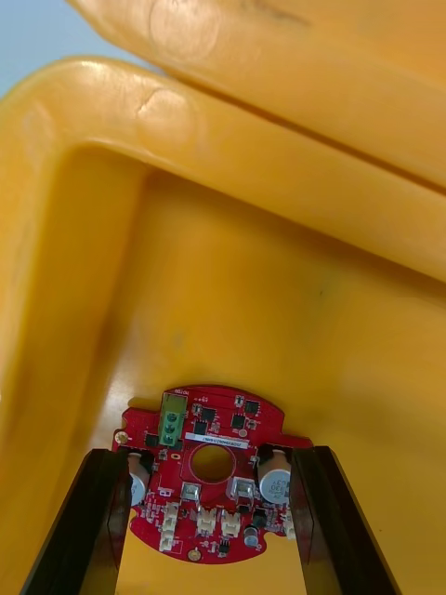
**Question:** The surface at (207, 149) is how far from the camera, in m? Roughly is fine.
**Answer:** 0.07 m

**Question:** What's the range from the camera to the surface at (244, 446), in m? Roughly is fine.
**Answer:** 0.16 m

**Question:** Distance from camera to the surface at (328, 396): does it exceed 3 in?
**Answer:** Yes

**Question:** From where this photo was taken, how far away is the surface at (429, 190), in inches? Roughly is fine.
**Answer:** 3 in

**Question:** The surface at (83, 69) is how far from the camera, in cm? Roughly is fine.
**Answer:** 6 cm

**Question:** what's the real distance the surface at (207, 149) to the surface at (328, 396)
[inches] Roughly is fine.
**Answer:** 5 in

